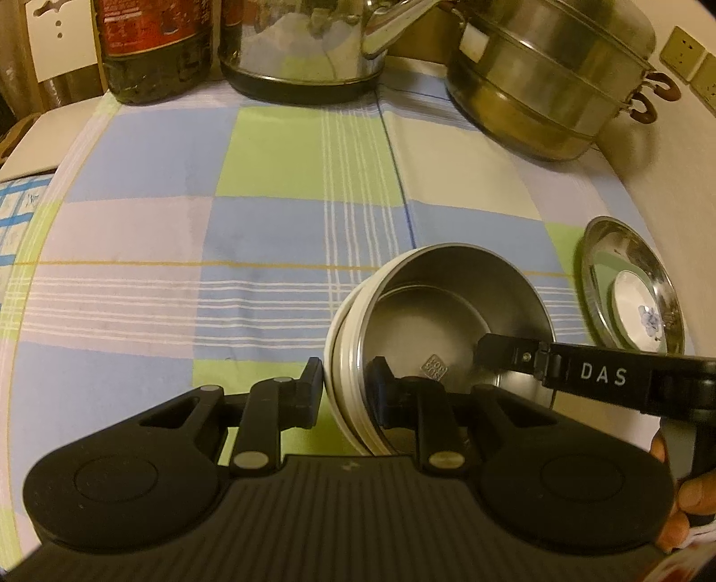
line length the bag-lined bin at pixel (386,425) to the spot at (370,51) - Bag-lined bin not visible.
Euclidean distance the oil bottle at pixel (157,49) to the spot at (521,436) - 443 millimetres.
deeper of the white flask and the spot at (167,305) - White flask not visible.
steel-lined bowl in frame - Yes.
camera range to the shiny kettle - 294 millimetres.
